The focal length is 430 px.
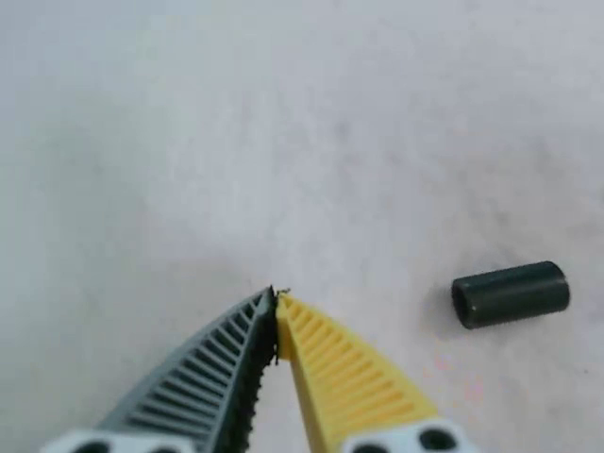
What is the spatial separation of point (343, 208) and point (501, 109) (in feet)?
0.282

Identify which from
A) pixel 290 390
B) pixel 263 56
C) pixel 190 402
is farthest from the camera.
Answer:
pixel 263 56

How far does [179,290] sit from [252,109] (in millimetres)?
88

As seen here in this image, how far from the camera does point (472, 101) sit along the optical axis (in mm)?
193

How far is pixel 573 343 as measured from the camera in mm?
157

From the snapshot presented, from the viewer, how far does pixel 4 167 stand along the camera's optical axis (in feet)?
0.625

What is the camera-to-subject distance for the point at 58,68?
0.208 m

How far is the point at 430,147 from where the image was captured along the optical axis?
18.6 centimetres

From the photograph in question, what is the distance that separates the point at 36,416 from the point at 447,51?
9.10 inches

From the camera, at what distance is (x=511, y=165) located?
0.182m

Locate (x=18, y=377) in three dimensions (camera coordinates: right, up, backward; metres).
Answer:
(-0.107, -0.057, -0.160)

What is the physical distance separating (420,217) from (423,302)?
3.5 cm

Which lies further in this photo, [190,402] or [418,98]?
[418,98]

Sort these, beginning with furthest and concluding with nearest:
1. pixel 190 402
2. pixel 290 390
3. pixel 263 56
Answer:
pixel 263 56, pixel 290 390, pixel 190 402

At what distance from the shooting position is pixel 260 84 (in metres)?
0.201

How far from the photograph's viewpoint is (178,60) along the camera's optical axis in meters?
0.207

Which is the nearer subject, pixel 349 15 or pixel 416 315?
pixel 416 315

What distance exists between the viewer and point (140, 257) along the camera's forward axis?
17.4 centimetres

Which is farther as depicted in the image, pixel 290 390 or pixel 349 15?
pixel 349 15

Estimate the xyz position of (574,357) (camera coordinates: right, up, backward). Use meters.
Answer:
(0.098, -0.047, -0.155)

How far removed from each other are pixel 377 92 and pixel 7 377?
0.631ft

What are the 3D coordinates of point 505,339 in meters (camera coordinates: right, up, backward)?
(0.075, -0.041, -0.158)

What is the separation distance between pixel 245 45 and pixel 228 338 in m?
0.157
